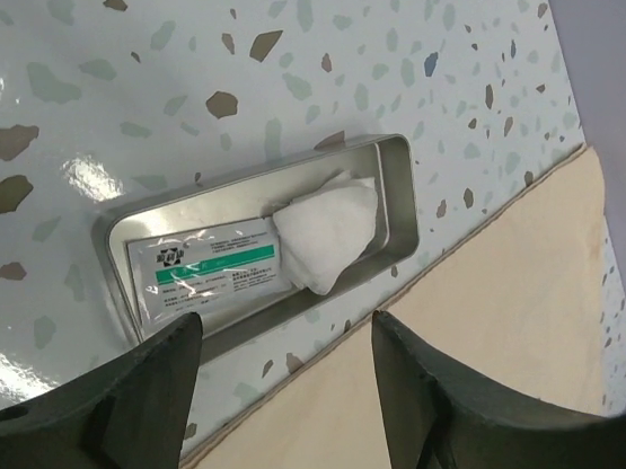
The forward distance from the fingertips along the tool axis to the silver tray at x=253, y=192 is 4.6 inches.
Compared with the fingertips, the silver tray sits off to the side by 1.0 inches to the left.
